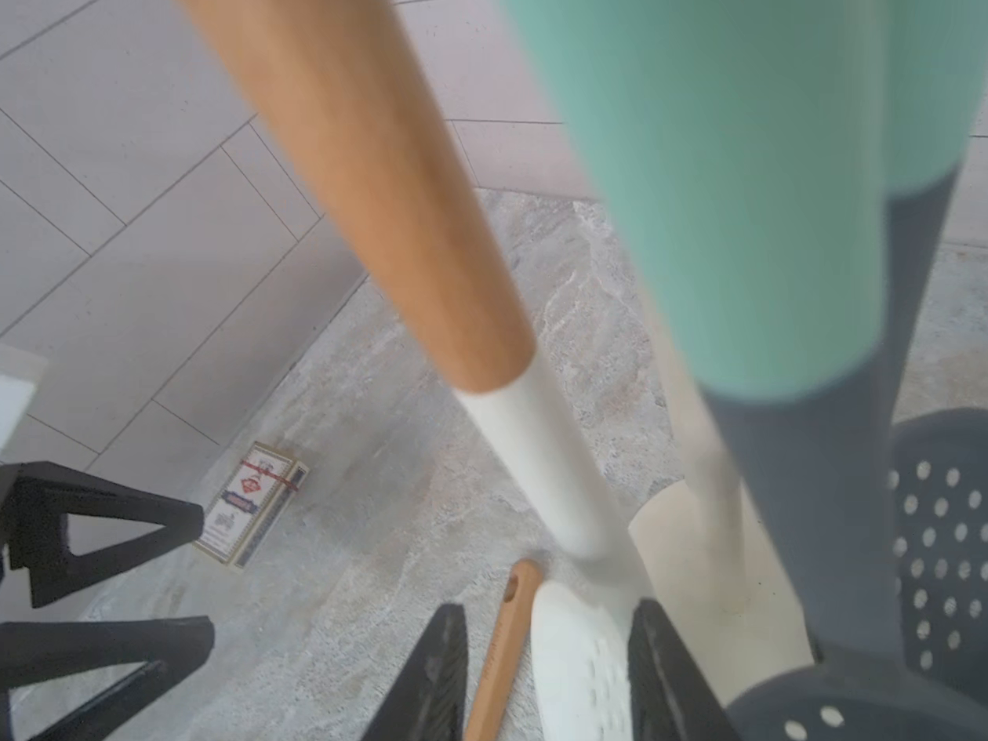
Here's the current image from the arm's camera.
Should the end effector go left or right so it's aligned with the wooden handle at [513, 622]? I'm going with left.
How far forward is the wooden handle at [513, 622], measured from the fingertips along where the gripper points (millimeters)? 153 millimeters in the pointing direction.
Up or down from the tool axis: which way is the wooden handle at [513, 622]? Move down.
